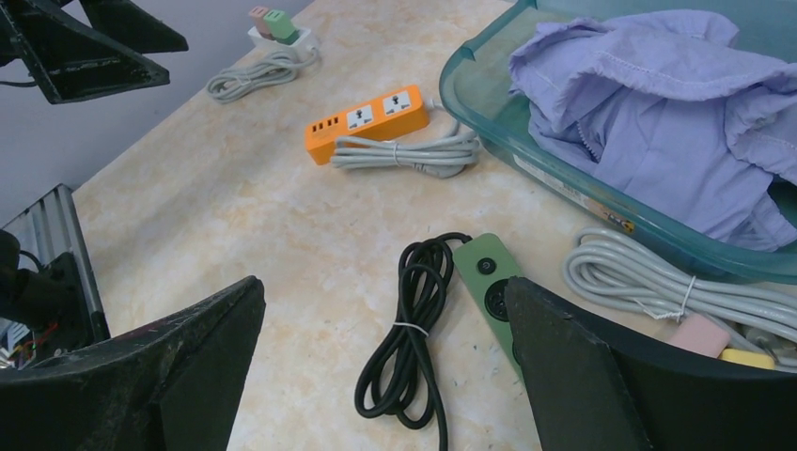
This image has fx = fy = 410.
Operator: Operator question: is the green power strip on the right of the gripper? True or false?
Robot: True.
Operator: Along the direction of approach, how far does the green power strip lie ahead of the tips?
Robot: 4.8 in.
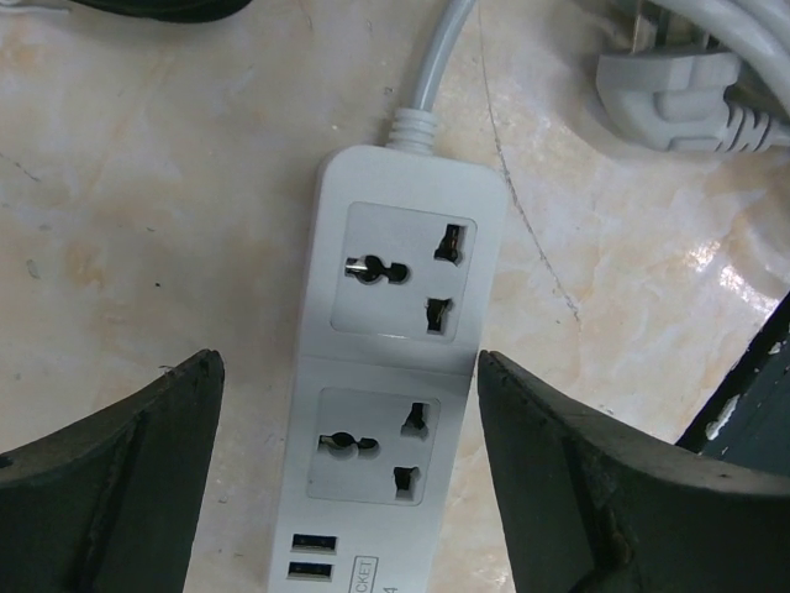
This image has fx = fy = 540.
Operator: Operator question: is the white socket strip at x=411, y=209 on the right of the gripper? True or false?
Robot: True.
Operator: Along the direction of approach, how far does the white socket strip lie ahead of the tips?
Robot: 0.8 in.
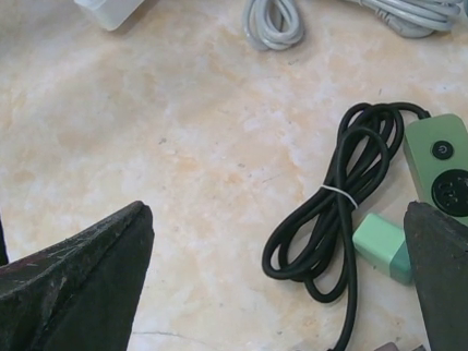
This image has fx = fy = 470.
Operator: Operator question: is the green socket strip on the right of the gripper? True or false?
Robot: True.
Operator: Along the direction of approach, how far does the green socket strip lie ahead of the tips?
Robot: 4.9 in.
